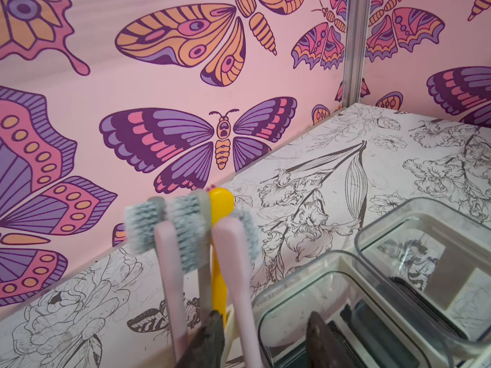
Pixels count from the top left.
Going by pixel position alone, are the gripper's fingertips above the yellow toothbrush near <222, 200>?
no
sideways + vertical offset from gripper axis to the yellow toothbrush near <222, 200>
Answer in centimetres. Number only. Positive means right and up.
-1.8, 4.3
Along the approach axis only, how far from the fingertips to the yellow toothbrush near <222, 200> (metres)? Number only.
0.022
